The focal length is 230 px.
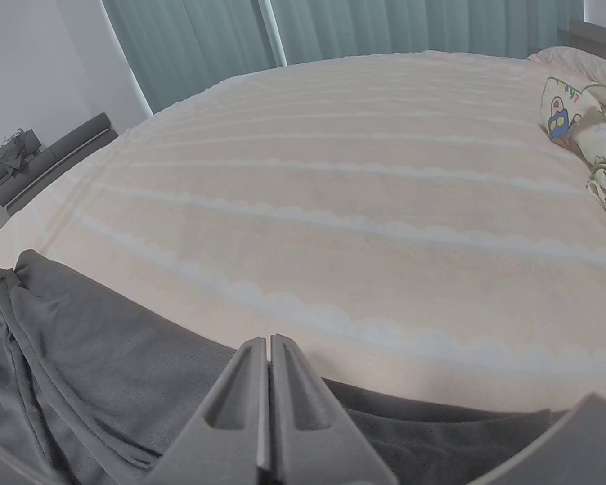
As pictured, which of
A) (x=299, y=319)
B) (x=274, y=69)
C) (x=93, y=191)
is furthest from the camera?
(x=274, y=69)

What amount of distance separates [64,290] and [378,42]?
5.069 ft

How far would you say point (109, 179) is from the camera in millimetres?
361

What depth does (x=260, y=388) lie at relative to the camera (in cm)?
6.4

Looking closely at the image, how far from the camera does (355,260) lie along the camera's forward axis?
15.4 cm

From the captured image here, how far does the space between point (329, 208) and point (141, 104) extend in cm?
258.0

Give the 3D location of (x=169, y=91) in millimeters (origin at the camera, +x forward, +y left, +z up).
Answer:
(1586, 1146, 1342)

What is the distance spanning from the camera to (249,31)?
110.2 centimetres

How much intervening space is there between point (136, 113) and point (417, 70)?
243.5 cm

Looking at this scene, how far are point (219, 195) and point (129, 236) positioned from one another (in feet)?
0.379

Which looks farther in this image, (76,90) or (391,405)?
(76,90)

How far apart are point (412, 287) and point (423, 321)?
0.022m

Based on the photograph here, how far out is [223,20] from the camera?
1.058 metres

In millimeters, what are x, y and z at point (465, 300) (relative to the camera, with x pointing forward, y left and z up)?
(121, -93, -34)

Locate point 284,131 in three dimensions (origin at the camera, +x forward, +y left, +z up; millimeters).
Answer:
(324, 25, 165)

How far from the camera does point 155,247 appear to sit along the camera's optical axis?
196mm

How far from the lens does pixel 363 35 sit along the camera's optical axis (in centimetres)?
97.8

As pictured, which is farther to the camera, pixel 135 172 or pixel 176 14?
pixel 176 14

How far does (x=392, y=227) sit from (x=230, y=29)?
5.712 feet

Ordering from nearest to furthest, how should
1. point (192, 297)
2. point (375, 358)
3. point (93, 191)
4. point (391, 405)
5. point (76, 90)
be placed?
point (391, 405) < point (375, 358) < point (192, 297) < point (93, 191) < point (76, 90)

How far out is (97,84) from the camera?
1.313 meters

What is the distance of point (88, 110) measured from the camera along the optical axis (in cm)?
136.1

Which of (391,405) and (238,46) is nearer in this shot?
(391,405)
